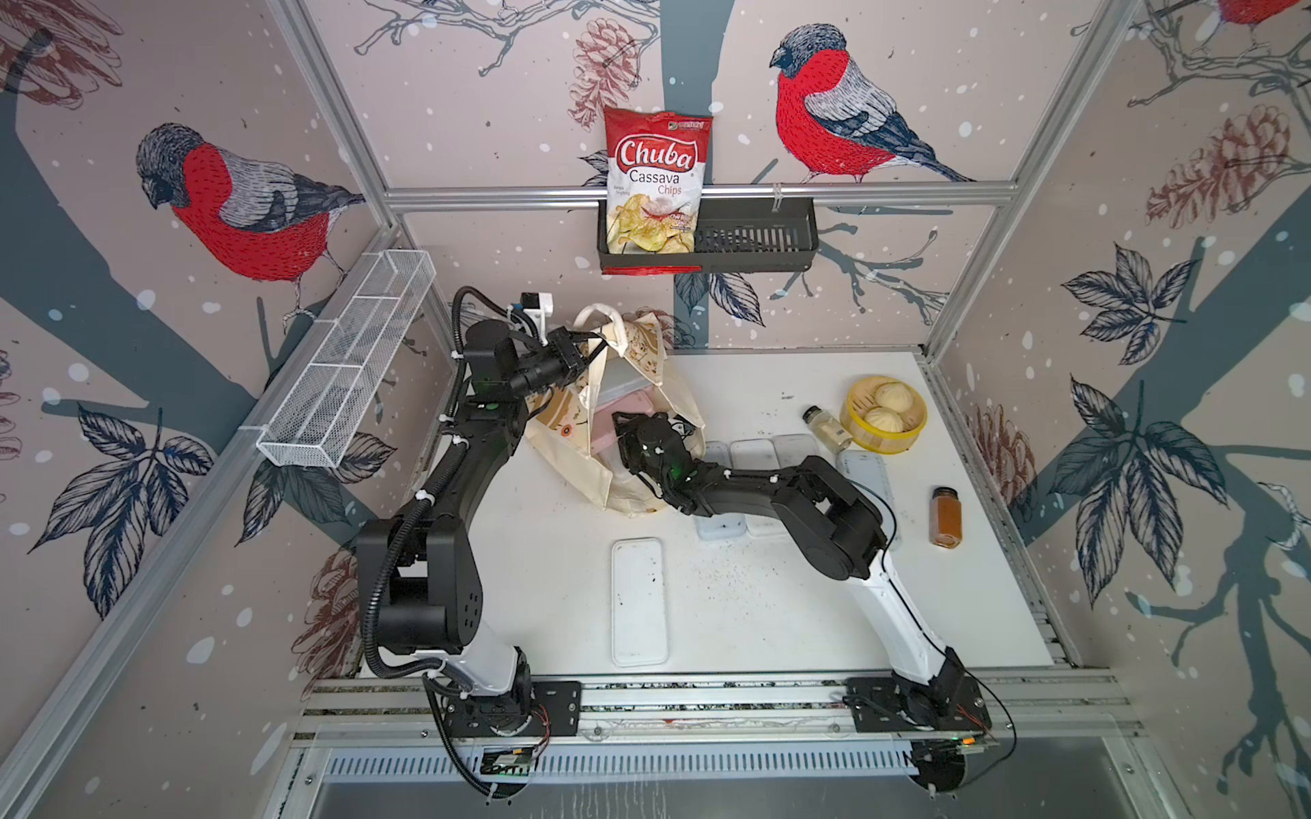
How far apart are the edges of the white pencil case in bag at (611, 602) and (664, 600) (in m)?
0.09
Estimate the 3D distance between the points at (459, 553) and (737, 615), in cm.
54.0
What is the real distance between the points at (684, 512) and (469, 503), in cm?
35.8
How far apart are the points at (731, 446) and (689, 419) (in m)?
0.18
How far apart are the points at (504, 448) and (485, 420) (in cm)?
4.4
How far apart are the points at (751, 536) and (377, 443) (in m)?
0.74
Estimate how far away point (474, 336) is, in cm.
64.9
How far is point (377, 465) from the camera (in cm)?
95.6
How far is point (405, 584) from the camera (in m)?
0.48
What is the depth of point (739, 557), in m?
0.90
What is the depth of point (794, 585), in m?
0.86
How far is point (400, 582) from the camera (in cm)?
48.1
